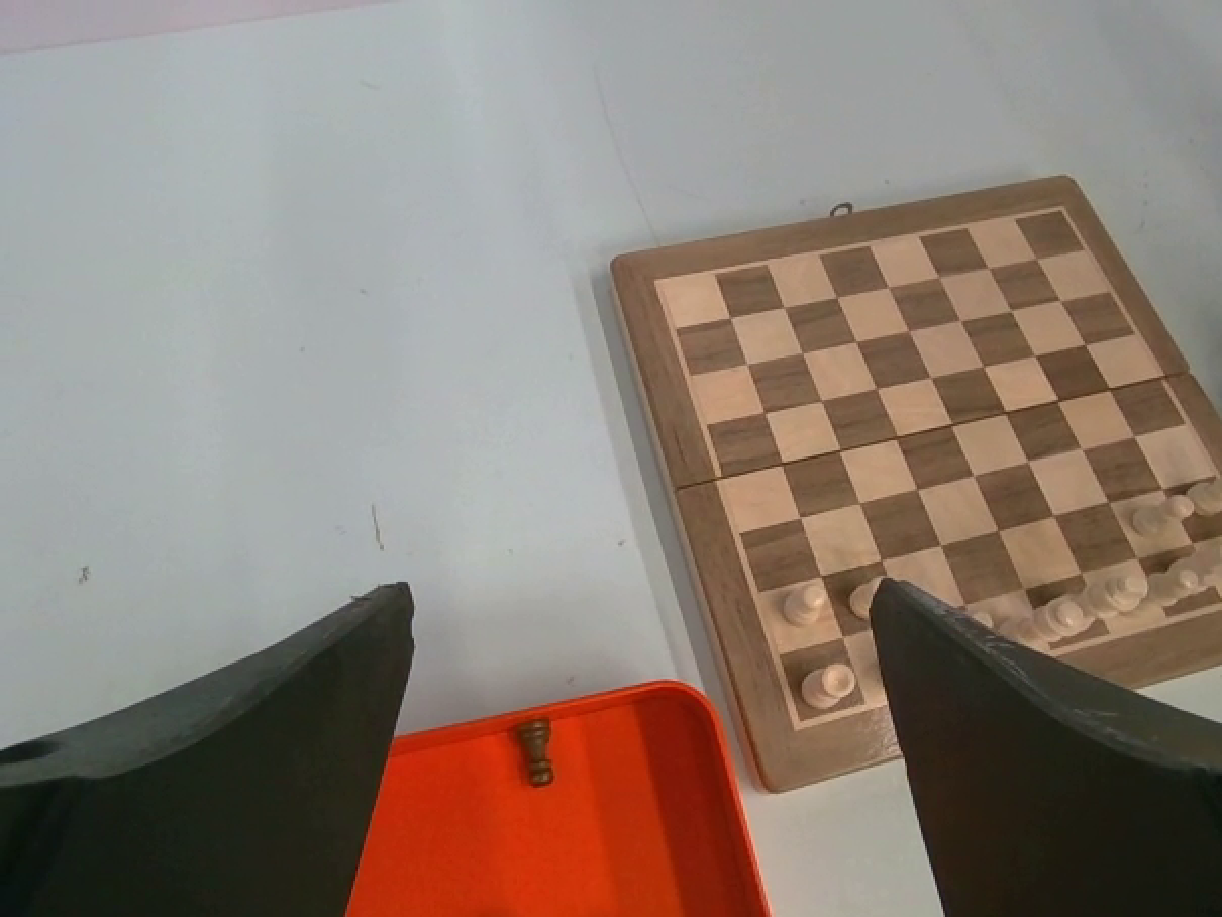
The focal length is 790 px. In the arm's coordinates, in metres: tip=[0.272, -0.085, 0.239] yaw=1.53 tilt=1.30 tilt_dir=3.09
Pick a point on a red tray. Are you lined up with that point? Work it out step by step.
Red tray: pixel (631, 849)
Spot straight below the gripper: (634, 734)
Offset right in the picture ≈ -0.001 m
Offset up in the picture ≈ -0.048 m
Picture right, in the arm's axes = (cos(yaw), sin(yaw)) = (cos(1.53), sin(1.53)) = (0.041, 0.999)
Picture up, in the arm's axes = (-sin(yaw), cos(yaw)) = (-0.999, 0.041)
Move = offset right * picture right + offset up * picture up = -0.001 * (0.041, 0.999) + (-0.048) * (-0.999, 0.041) = (0.048, -0.003) m
Goal = tip + move = (0.272, -0.085) + (0.048, -0.003) = (0.320, -0.088) m
Length of the move = sqrt(0.048^2 + (-0.003)^2) = 0.048 m
Lined up (within 0.02 m)? 0.048 >= 0.02, so no
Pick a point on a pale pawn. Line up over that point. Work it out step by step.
Pale pawn: pixel (804, 600)
Spot straight below the gripper: (634, 734)
Offset right in the picture ≈ 0.073 m
Offset up in the picture ≈ 0.049 m
Picture right, in the arm's axes = (cos(yaw), sin(yaw)) = (cos(1.53), sin(1.53)) = (0.041, 0.999)
Picture up, in the arm's axes = (-sin(yaw), cos(yaw)) = (-0.999, 0.041)
Move = offset right * picture right + offset up * picture up = 0.073 * (0.041, 0.999) + 0.049 * (-0.999, 0.041) = (-0.046, 0.075) m
Goal = tip + move = (0.272, -0.085) + (-0.046, 0.075) = (0.226, -0.010) m
Length of the move = sqrt((-0.046)^2 + 0.075^2) = 0.088 m
Already lined up (within 0.02 m)? 0.088 >= 0.02, so no
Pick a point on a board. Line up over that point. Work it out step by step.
Board: pixel (940, 394)
Spot straight below the gripper: (634, 734)
Offset right in the picture ≈ 0.158 m
Offset up in the picture ≈ 0.165 m
Picture right, in the arm's axes = (cos(yaw), sin(yaw)) = (cos(1.53), sin(1.53)) = (0.041, 0.999)
Picture up, in the arm's axes = (-sin(yaw), cos(yaw)) = (-0.999, 0.041)
Move = offset right * picture right + offset up * picture up = 0.158 * (0.041, 0.999) + 0.165 * (-0.999, 0.041) = (-0.158, 0.165) m
Goal = tip + move = (0.272, -0.085) + (-0.158, 0.165) = (0.114, 0.080) m
Length of the move = sqrt((-0.158)^2 + 0.165^2) = 0.228 m
Already lined up (within 0.02 m)? 0.228 >= 0.02, so no
